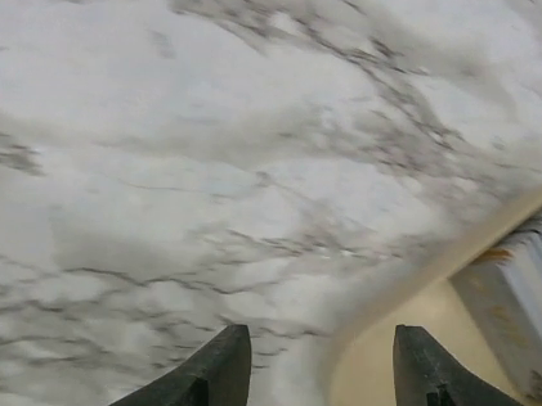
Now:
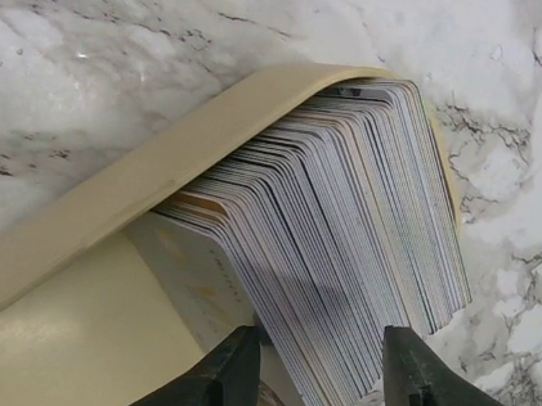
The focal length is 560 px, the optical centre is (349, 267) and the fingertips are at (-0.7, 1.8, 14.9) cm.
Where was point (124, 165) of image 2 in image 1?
[454, 245]
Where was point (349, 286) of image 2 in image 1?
out of view
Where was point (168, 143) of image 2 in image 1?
[477, 231]
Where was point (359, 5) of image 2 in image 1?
out of view
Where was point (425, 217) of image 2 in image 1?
out of view
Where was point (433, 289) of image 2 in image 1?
out of view
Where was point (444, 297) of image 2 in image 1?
out of view
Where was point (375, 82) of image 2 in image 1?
out of view
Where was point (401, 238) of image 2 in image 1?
out of view
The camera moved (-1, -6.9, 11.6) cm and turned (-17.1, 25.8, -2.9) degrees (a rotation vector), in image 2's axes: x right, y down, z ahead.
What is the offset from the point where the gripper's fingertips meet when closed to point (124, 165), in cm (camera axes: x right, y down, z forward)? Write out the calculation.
Match in image 1: (454, 245)
Lens distortion: small
With the camera's turn undone = (454, 245) rotated by (17.1, -25.8, 2.9) degrees = (199, 64)
Disparity in y = 64 - 165 = -101 px
Pixels from centre = 64 - 267 = -203 px
Depth = (focal length * move down - pixels from centre * move ahead) / disparity = (560 * (-6.9) - (-203) * 11.6) / (-101) = (-3864 - (-2354.8)) / (-101) = -1509.2 / (-101) = 14.9 cm
Right of the camera = (x - centre x) * depth / focal length = (124 - 349) * 14.9 / 560 = -6.0 cm
Down from the camera = (y - centre y) * depth / focal length = (165 - 267) * 14.9 / 560 = -2.7 cm
Offset = (right, down, depth) - fingertips = (-6.0, -2.7, 14.9) - (-0.7, 1.8, 14.9) = (-5.3, -4.5, 0.0) cm
Between the fingers? no
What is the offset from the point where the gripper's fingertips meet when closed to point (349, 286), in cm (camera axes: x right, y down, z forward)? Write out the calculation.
Match in image 1: out of view, so can't triangulate
Depth by eye ≈ 15.8 cm
Right of the camera = (x - centre x) * depth / focal length = (349 - 349) * 15.8 / 560 = 0.0 cm
Down from the camera = (y - centre y) * depth / focal length = (286 - 267) * 15.8 / 560 = 0.5 cm
Offset = (right, down, depth) - fingertips = (0.0, 0.5, 15.8) - (-0.7, 1.8, 14.9) = (0.7, -1.3, 0.9) cm
Between the fingers? no
